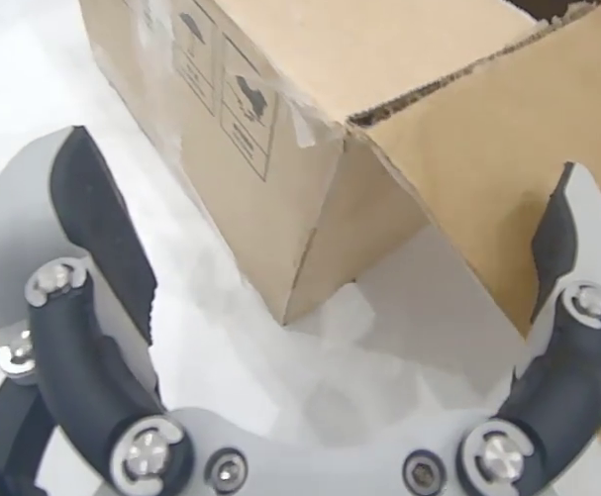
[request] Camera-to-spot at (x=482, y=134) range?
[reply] 143 mm or so.
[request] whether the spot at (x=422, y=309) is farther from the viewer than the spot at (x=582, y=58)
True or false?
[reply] True.
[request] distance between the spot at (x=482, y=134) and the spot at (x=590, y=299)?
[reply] approx 69 mm
